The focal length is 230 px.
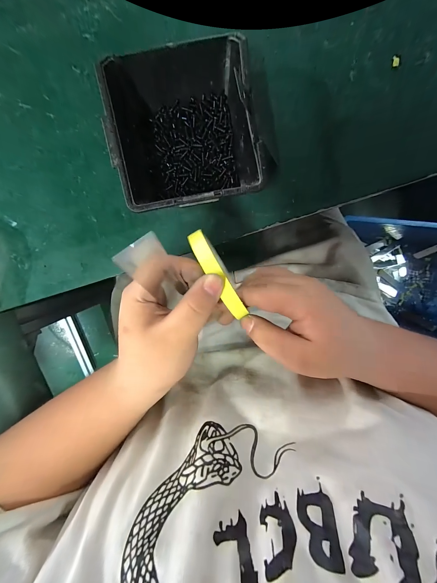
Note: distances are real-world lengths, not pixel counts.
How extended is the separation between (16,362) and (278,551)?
31.9 centimetres

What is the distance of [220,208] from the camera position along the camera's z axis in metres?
0.25

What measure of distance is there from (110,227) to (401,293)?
117.1 cm

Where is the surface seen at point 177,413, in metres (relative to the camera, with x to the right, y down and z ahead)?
(-0.039, 0.115, 0.218)

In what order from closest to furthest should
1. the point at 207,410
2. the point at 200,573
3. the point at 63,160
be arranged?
the point at 200,573
the point at 207,410
the point at 63,160

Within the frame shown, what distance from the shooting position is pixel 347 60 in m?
0.23

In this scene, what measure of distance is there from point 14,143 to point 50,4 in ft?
0.44

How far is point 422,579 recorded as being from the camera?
0.11m

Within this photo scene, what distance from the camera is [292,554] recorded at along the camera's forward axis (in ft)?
0.41

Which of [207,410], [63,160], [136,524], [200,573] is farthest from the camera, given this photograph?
[63,160]

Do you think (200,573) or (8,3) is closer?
(200,573)

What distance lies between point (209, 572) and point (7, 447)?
8.10 inches

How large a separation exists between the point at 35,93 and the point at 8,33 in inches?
2.29

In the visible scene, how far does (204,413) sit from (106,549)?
0.10 metres

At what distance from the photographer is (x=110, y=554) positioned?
142 mm

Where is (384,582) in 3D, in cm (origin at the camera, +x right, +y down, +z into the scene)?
(7.9, 13.9, 11.0)

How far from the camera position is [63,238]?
25.3 centimetres

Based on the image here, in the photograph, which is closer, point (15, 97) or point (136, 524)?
point (136, 524)

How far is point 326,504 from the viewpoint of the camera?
0.460ft

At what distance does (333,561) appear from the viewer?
0.12 meters

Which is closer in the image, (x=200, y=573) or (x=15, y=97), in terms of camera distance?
(x=200, y=573)

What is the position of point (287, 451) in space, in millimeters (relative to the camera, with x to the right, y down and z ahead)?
(54, 125, 181)

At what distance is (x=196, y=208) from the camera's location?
0.812ft
